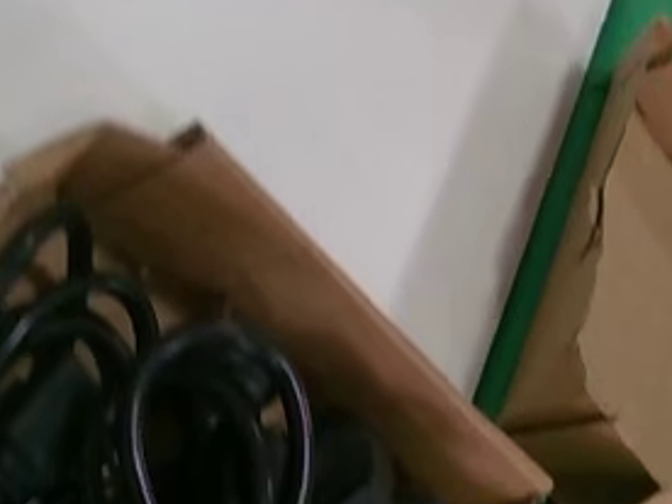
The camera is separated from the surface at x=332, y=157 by 37 centimetres.
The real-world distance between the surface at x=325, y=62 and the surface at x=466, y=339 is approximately 13 centimetres.
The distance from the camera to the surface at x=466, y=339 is 40 centimetres.
